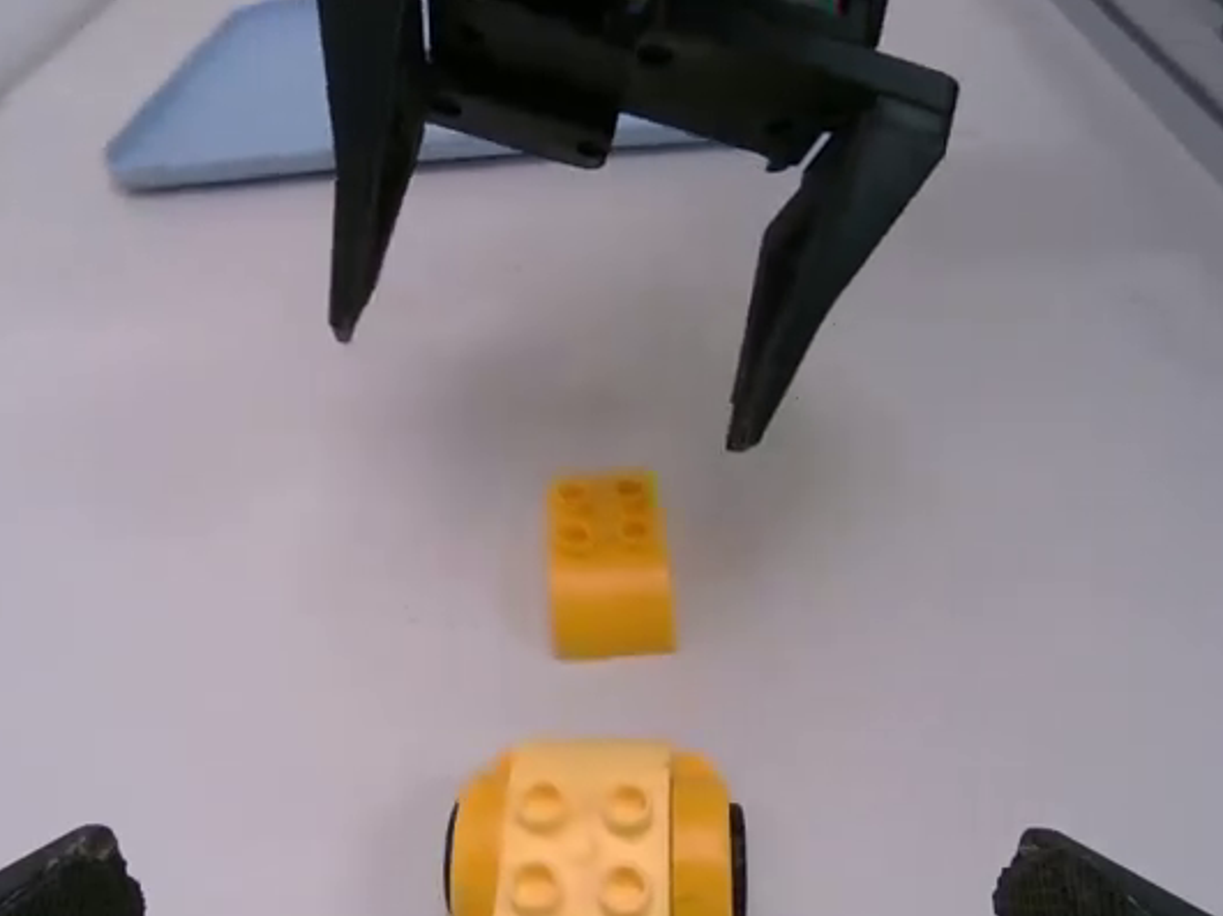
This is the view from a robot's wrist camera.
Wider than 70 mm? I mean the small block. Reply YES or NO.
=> NO.
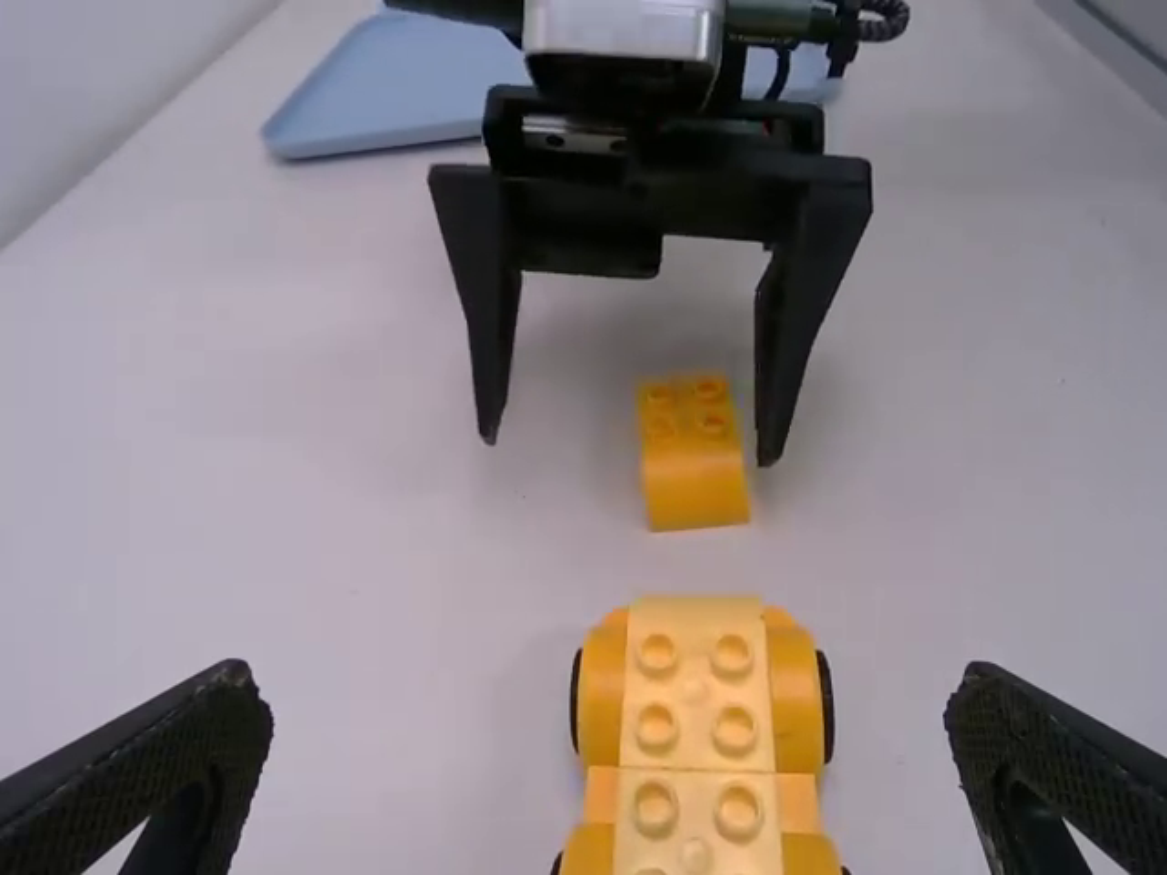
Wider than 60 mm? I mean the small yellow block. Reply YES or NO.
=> NO.
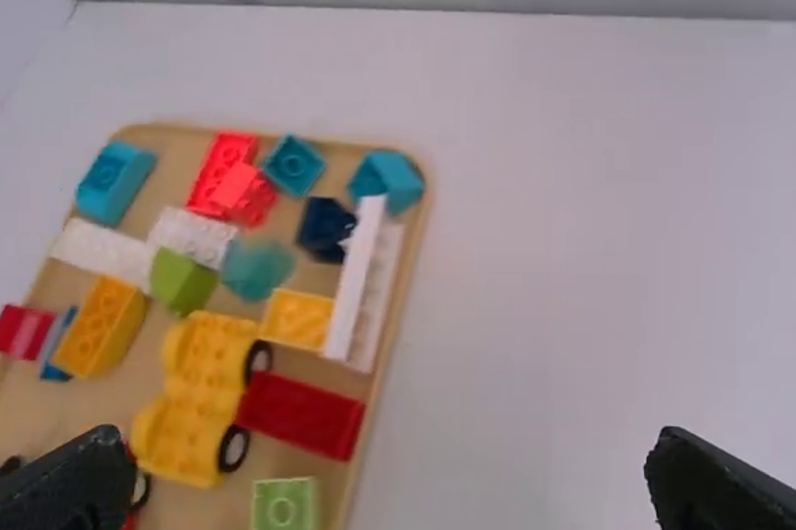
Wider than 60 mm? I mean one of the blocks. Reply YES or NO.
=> NO.
